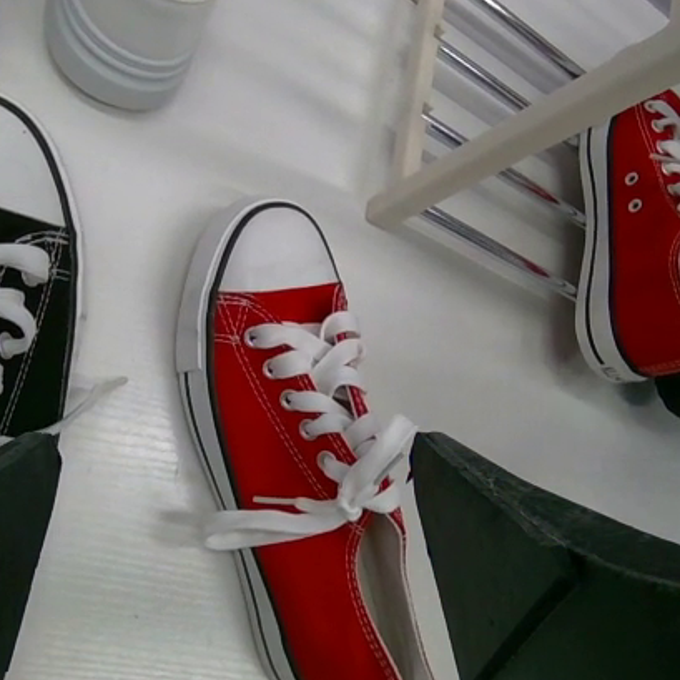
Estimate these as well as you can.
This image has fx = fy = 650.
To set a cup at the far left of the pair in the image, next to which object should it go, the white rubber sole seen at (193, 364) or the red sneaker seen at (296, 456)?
The white rubber sole

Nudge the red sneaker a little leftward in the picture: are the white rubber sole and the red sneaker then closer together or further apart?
Closer together

